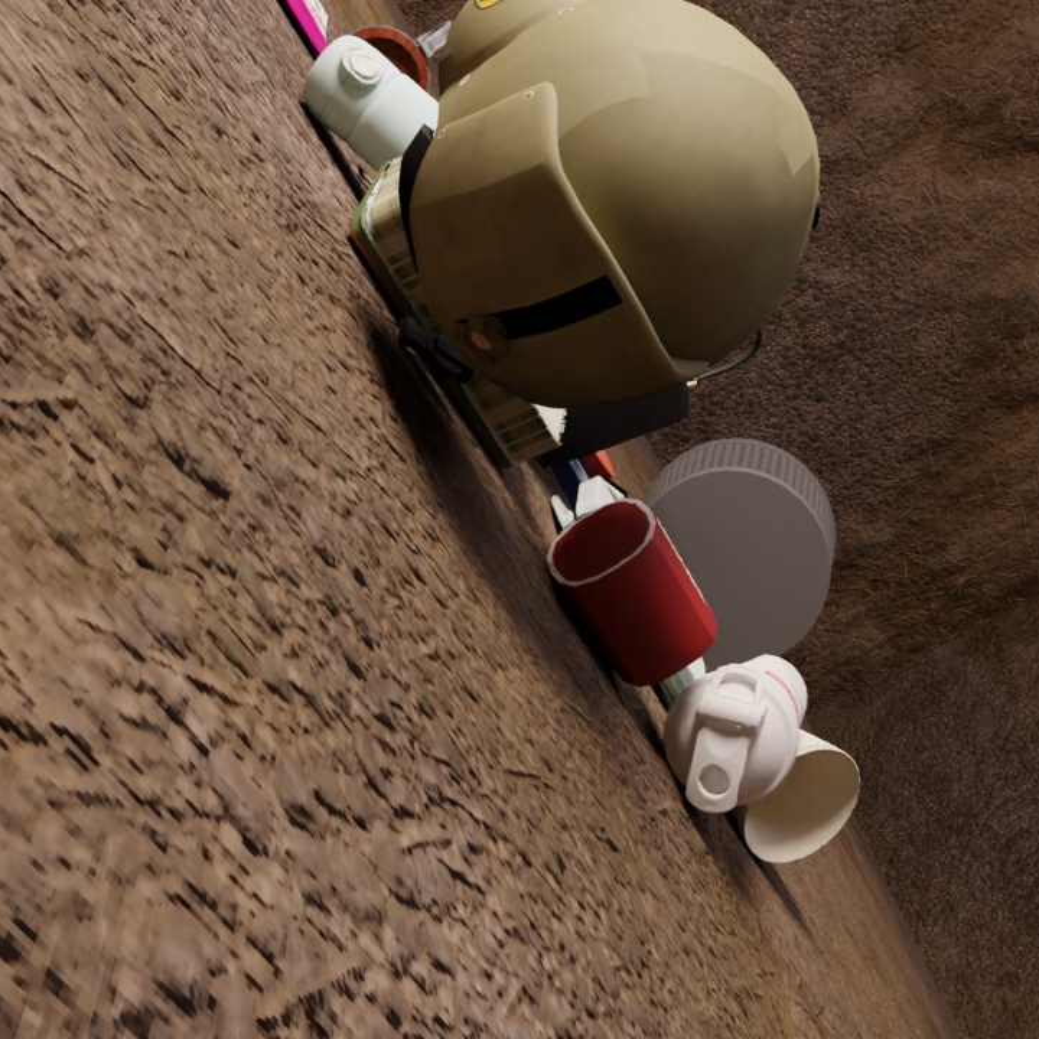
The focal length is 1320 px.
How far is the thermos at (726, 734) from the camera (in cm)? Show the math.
Edges: (729, 664), (729, 812)
Physical span parallel to the image plane ≈ 11.2 cm
Span in the image = 812 - 664 = 148 px
Depth = focal length × physical span / span in the image = 1320 × 11.2 / 148 = 99.9 cm
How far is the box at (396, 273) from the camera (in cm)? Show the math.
Edges: (368, 188), (541, 455)
Physical span parallel to the image plane ≈ 21.6 cm
Span in the image = √((541 - 368)² + (455 - 188)²) = 318 px
Depth = focal length × physical span / span in the image = 1320 × 21.6 / 318 = 89.7 cm
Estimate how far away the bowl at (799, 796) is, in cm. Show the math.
Edges: (845, 752), (757, 858)
Physical span parallel to the image plane ≈ 11.8 cm
Span in the image = √((845 - 757)² + (858 - 752)²) = 138 px
Depth = focal length × physical span / span in the image = 1320 × 11.8 / 138 = 112.9 cm
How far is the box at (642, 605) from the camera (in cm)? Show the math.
Edges: (579, 484), (702, 676)
Physical span parallel to the image plane ≈ 18.3 cm
Span in the image = √((702 - 579)² + (676 - 484)²) = 228 px
Depth = focal length × physical span / span in the image = 1320 × 18.3 / 228 = 105.9 cm
